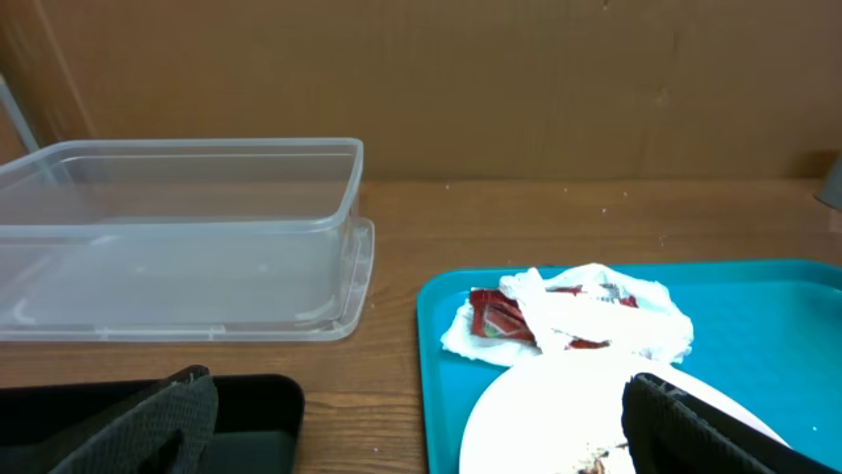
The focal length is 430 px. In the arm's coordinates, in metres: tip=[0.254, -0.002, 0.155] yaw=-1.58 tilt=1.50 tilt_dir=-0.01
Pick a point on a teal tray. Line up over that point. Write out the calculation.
Teal tray: at (761, 307)
Spot straight below the gripper: below the picture
Gap right in the picture ≈ 0.300 m
Gap up in the picture ≈ 0.226 m
Picture right, in the arm's axes = (cos(yaw), sin(yaw)) = (cos(-1.58), sin(-1.58)) = (-0.009, -1.000)
Picture up, in the arm's axes = (-sin(yaw), cos(yaw)) = (1.000, -0.009)
Move = gap right × picture right + gap up × picture up = 0.300 × (-0.009, -1.000) + 0.226 × (1.000, -0.009) = (0.223, -0.302) m
New position = tip + move = (0.254, -0.002) + (0.223, -0.302) = (0.477, -0.304) m
Length of the move = √(0.223² + (-0.302)²) = 0.375 m
Lined up already (within 0.02 m)? 0.375 ≥ 0.02, so no
